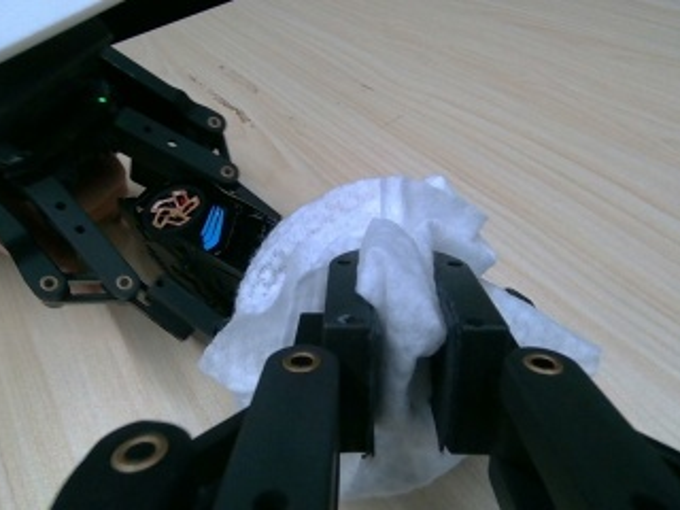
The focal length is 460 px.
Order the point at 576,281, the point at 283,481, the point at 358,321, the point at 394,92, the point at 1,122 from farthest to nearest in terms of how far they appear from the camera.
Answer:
the point at 394,92, the point at 576,281, the point at 1,122, the point at 358,321, the point at 283,481

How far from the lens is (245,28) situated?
40.5cm

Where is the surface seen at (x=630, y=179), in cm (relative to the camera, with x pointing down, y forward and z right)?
(-3.8, 23.0, 14.7)

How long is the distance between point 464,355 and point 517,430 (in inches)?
0.54

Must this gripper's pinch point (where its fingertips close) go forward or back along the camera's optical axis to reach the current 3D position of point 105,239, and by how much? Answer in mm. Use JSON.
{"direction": "forward", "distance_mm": 50}

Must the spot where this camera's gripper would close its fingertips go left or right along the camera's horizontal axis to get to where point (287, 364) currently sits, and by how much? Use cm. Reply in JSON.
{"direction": "left", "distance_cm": 1.8}

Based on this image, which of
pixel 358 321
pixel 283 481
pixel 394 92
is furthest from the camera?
pixel 394 92

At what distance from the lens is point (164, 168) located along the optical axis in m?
0.19

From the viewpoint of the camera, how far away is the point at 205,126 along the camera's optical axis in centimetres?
19.1

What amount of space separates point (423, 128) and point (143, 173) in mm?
161

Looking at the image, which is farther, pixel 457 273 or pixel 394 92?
pixel 394 92

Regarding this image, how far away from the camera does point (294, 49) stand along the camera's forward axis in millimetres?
368

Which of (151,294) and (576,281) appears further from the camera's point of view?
(576,281)

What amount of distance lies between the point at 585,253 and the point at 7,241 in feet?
0.73

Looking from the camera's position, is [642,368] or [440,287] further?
[642,368]

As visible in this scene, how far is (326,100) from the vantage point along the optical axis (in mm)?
311

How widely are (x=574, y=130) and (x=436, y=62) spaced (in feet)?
0.38

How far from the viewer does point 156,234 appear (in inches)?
6.87

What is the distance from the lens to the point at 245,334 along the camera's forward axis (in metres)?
0.10

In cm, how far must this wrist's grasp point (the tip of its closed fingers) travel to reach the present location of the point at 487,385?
4.4

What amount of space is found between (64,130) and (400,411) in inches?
6.23

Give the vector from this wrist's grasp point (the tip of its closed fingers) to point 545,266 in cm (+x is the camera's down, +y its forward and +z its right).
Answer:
(-0.1, 8.8, 7.9)

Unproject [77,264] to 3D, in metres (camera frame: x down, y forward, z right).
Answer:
(0.004, 0.178, -0.101)

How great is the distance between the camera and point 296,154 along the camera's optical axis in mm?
274

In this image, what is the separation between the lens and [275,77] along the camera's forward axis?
0.34 meters

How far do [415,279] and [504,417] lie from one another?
0.03m

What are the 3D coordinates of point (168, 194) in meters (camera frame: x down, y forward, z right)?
(-0.024, 0.183, -0.067)
